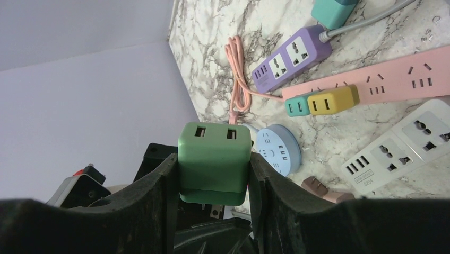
Question: Suppose the image is mirrored top-to-bottom; is the yellow plug then positioned higher in it than the white power strip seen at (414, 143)?
Answer: no

Question: In the camera's view, should the gripper head left or right to get from the yellow plug to the white power strip?
Answer: right

Question: If the yellow plug is handed over to where the white power strip sits, which way does it travel in the image, right or left?
Answer: right

